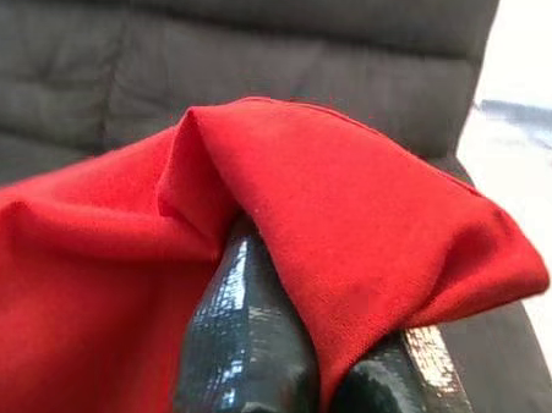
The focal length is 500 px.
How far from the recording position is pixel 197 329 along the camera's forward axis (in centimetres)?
6.2

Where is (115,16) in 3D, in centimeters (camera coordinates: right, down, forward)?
(-33.3, -39.4, 98.0)

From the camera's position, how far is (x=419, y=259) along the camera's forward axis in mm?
64

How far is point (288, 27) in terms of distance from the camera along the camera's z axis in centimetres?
91.1

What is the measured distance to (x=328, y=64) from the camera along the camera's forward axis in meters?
0.906

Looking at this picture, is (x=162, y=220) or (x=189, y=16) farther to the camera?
(x=189, y=16)

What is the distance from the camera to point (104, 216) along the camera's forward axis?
0.094 metres

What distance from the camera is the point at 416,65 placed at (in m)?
0.892

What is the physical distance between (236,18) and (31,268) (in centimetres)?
90.3

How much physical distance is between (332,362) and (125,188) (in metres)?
0.063

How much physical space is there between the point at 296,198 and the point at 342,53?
89.0 cm

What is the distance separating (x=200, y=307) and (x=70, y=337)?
0.132ft

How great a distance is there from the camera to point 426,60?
2.930ft

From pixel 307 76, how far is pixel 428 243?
34.63 inches

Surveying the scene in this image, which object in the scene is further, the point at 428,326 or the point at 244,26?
the point at 244,26

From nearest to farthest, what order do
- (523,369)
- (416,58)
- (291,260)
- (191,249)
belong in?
1. (291,260)
2. (191,249)
3. (523,369)
4. (416,58)

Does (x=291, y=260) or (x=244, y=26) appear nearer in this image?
(x=291, y=260)

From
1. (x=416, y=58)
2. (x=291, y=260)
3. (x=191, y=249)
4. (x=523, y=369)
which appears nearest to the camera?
(x=291, y=260)

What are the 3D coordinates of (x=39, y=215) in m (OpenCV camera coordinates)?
(-0.046, 0.002, 0.095)

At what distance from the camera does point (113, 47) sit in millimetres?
983

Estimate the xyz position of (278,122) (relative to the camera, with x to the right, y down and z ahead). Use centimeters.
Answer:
(0.0, -1.5, 8.6)

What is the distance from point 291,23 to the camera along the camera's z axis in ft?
2.966

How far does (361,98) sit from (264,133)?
0.847 meters
